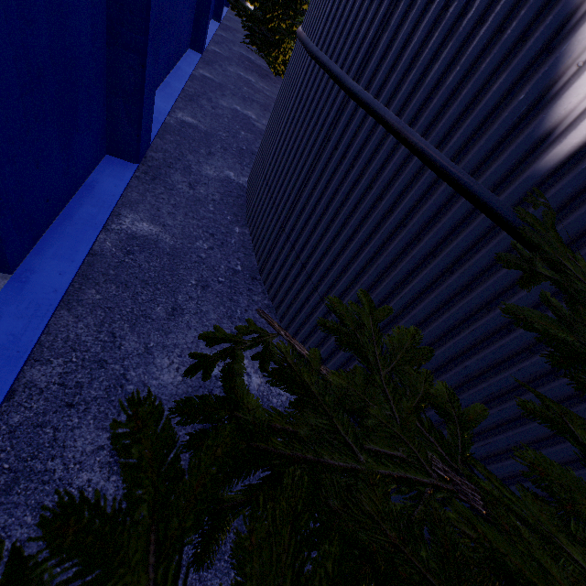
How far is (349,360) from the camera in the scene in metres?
3.27

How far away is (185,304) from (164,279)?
48cm

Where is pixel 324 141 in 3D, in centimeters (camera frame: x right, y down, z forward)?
(36, -175, 338)

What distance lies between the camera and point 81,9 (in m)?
3.22

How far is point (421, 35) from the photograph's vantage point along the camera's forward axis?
235 centimetres

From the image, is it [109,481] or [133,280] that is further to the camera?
[133,280]

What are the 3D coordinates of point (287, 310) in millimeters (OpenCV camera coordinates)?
(-71, 252, 4129)

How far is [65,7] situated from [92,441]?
4175mm

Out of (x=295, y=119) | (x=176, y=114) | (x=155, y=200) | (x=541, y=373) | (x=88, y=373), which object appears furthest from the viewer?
(x=176, y=114)

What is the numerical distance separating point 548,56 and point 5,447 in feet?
15.0

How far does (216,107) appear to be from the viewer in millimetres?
8906

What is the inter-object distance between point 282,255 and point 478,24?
2.92 meters

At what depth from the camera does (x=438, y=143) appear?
2.27 meters

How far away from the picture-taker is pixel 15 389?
2.53 metres

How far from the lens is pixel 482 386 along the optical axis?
226 centimetres

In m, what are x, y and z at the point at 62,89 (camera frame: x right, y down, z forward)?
(-2.53, -2.24, 3.22)

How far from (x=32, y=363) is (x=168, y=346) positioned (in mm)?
1180

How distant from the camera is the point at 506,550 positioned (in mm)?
857

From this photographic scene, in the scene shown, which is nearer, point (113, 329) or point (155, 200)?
point (113, 329)

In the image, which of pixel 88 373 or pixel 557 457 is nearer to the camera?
pixel 557 457

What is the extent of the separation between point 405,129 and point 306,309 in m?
2.19

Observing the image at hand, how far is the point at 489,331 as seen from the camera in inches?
85.4

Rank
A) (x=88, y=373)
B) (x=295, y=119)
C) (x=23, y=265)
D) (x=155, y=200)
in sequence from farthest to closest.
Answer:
(x=155, y=200) > (x=295, y=119) > (x=23, y=265) > (x=88, y=373)
